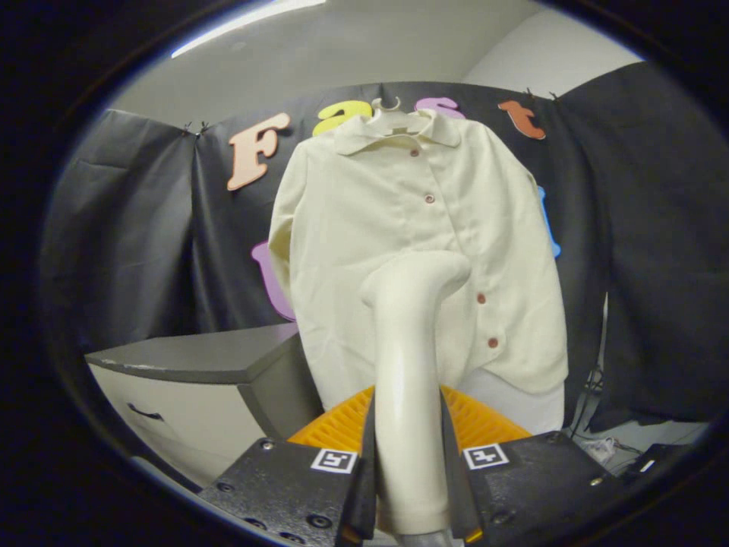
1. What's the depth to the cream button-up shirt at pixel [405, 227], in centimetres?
Approximately 32.9 cm.
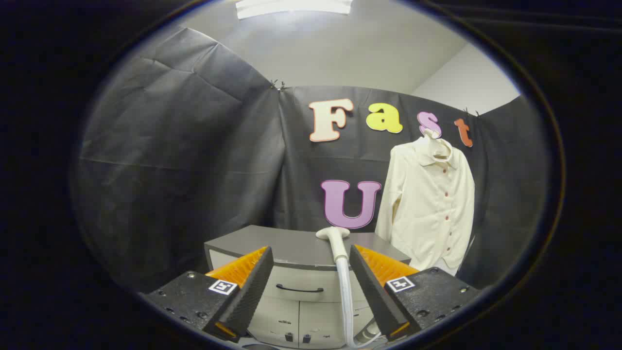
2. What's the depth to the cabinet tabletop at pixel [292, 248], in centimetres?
Approximately 38.7 cm.
